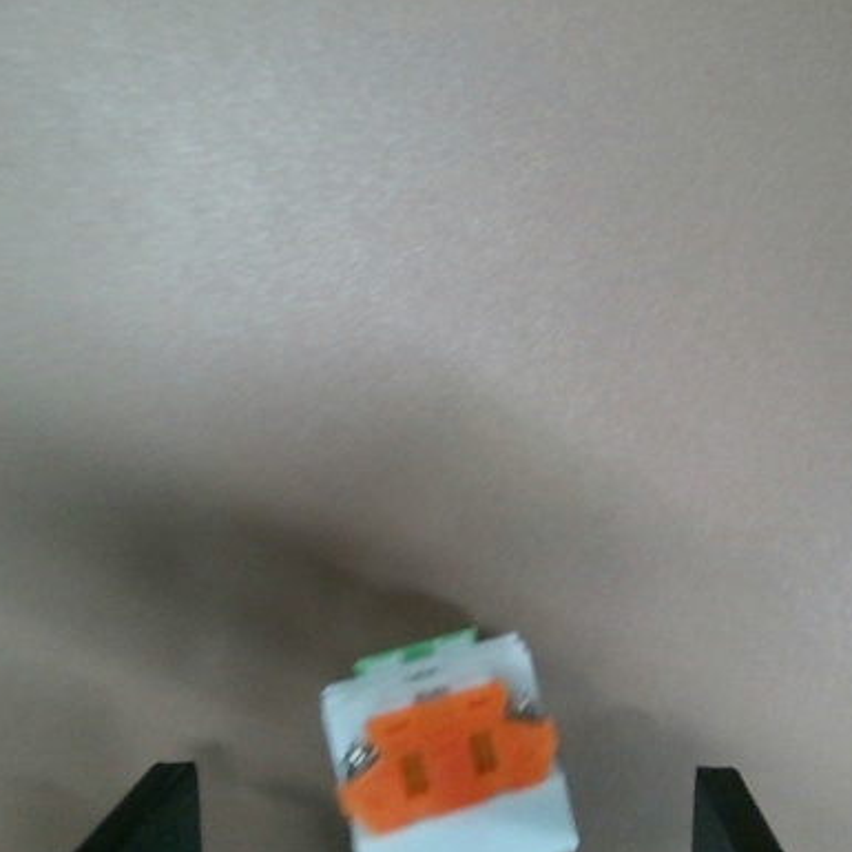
The white-grey button @ (452, 799) sits 2.1 centimetres from the gripper's fingertips.
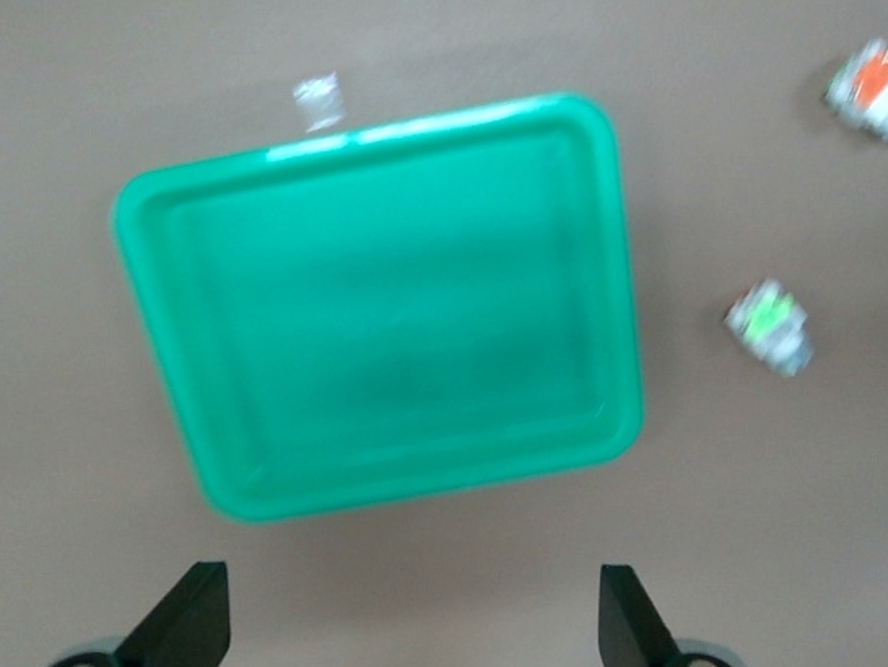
The green tray @ (378, 309) sits 31.6 centimetres from the gripper's fingertips.
